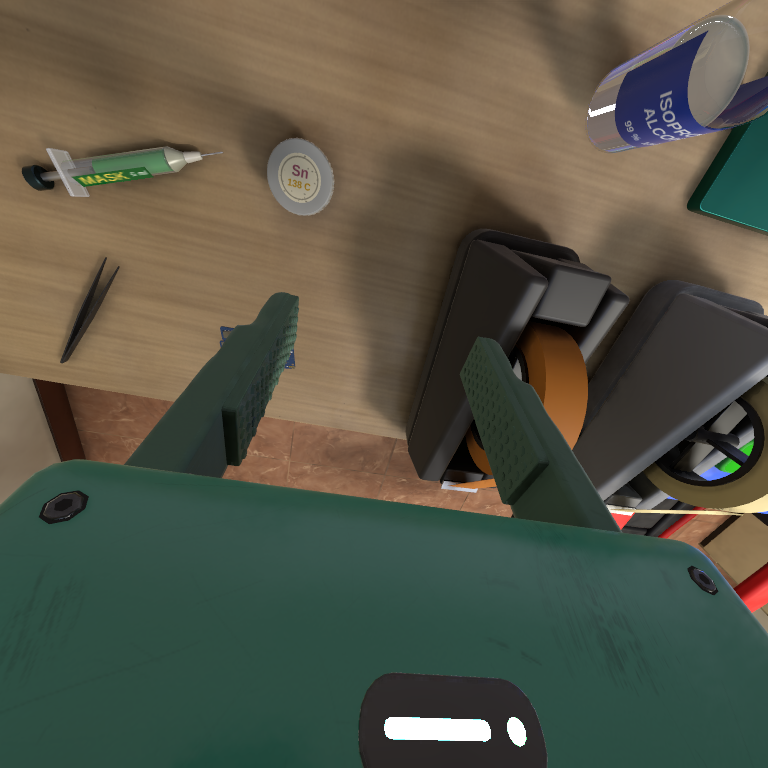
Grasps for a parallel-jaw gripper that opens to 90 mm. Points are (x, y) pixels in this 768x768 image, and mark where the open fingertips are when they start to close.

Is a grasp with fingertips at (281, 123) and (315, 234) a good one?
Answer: Yes

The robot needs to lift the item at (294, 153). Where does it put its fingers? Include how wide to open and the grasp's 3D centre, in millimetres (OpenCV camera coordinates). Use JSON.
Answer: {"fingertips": [[298, 229], [316, 126]], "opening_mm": 64, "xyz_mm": [-54, -143, 221]}

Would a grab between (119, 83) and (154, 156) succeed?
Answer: No

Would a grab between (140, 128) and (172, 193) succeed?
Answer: Yes

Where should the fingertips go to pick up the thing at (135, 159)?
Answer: [[131, 131], [159, 197]]

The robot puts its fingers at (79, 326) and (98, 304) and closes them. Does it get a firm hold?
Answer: No

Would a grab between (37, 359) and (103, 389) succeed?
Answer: No

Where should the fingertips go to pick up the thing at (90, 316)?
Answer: [[69, 303], [107, 327]]

